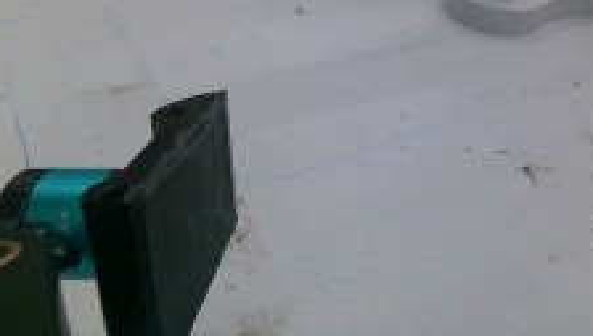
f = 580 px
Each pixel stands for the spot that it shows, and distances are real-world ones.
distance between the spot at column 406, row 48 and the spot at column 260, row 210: 13.1 centimetres
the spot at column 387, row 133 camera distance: 24.3 centimetres
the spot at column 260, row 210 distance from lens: 21.2 centimetres
